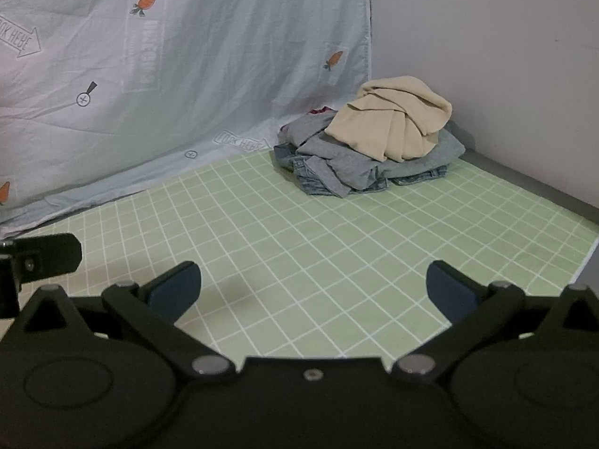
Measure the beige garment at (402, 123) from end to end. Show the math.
Physical size ≈ 18.1 cm
Endpoints: (356, 97), (437, 143)
Size in the image = √((437 − 356)² + (143 − 97)²) = 93 px
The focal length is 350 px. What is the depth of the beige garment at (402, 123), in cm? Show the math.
Depth = focal length × physical size / size in the image = 350 × 18.1 / 93 = 68.1 cm
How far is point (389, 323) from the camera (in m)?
0.374
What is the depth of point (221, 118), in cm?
75.9
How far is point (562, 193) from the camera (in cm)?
54.4
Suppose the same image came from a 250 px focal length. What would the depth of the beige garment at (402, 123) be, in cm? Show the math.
Depth = focal length × physical size / size in the image = 250 × 18.1 / 93 = 48.7 cm
